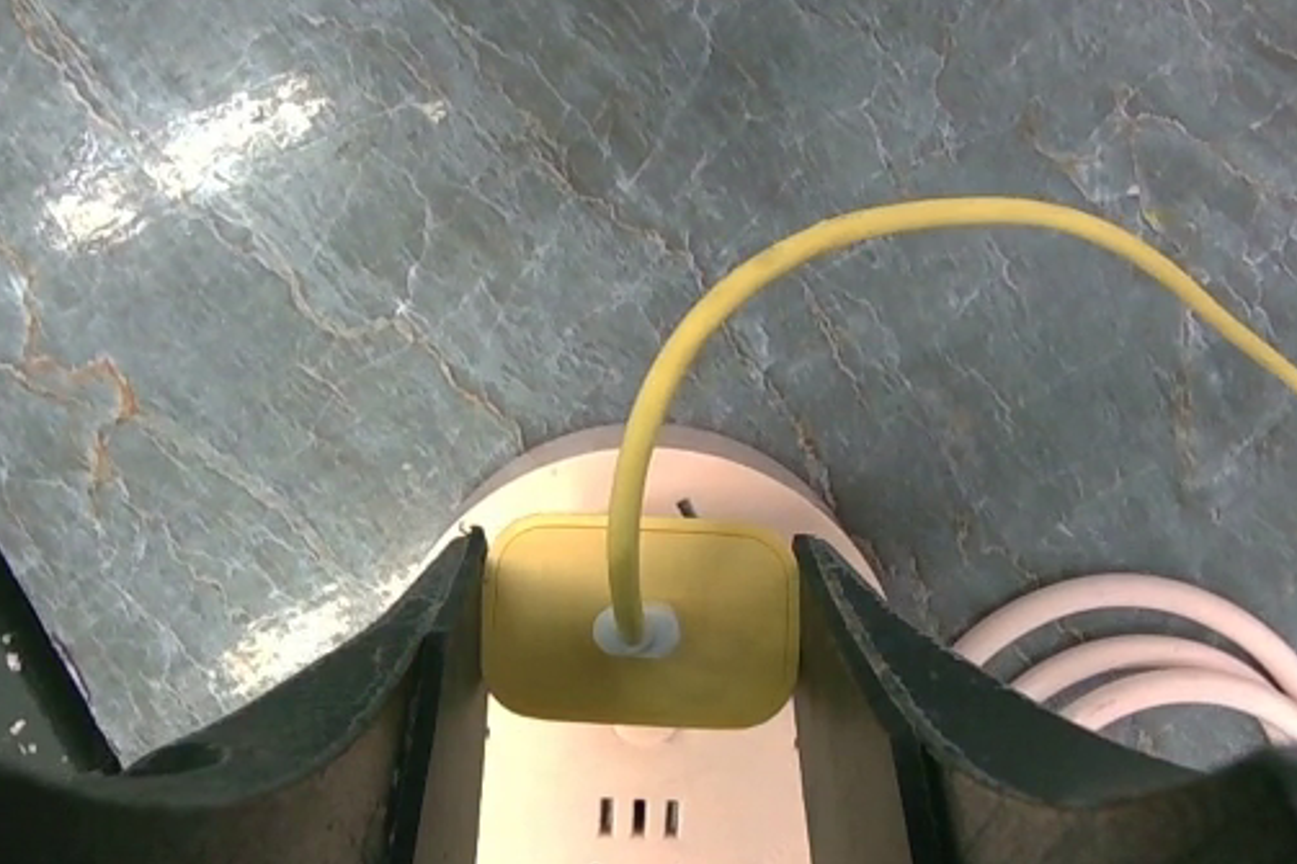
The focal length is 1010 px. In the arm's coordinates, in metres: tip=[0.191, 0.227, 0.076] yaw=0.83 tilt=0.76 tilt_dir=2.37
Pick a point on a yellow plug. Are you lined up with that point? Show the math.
Yellow plug: pixel (643, 628)
Where the gripper would land, going straight down: (647, 568)
Offset right in the image ≈ -0.001 m
Offset up in the image ≈ -0.004 m
Image right, in the arm's axes = (cos(yaw), sin(yaw)) = (cos(0.83), sin(0.83)) = (0.675, 0.738)
Image up, in the arm's axes = (-sin(yaw), cos(yaw)) = (-0.738, 0.675)
Move = offset right · image right + offset up · image up = -0.001 · (0.675, 0.738) + (-0.004) · (-0.738, 0.675) = (0.002, -0.003) m
Target = tip + move = (0.191, 0.227) + (0.002, -0.003) = (0.193, 0.224) m
Distance to move = √(0.002² + (-0.003)²) = 0.004 m
Lined up (within 0.02 m)? 0.004 < 0.02, so yes
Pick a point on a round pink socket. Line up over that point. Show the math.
Round pink socket: pixel (645, 852)
Where the gripper would land, going straight down: (647, 568)
Offset right in the image ≈ 0.000 m
Offset up in the image ≈ -0.064 m
Image right, in the arm's axes = (cos(yaw), sin(yaw)) = (cos(0.83), sin(0.83)) = (0.675, 0.738)
Image up, in the arm's axes = (-sin(yaw), cos(yaw)) = (-0.738, 0.675)
Move = offset right · image right + offset up · image up = 0.000 · (0.675, 0.738) + (-0.064) · (-0.738, 0.675) = (0.047, -0.043) m
Target = tip + move = (0.191, 0.227) + (0.047, -0.043) = (0.238, 0.184) m
Distance to move = √(0.047² + (-0.043)²) = 0.064 m
Lined up to begin with (within 0.02 m)? 0.064 ≥ 0.02, so no
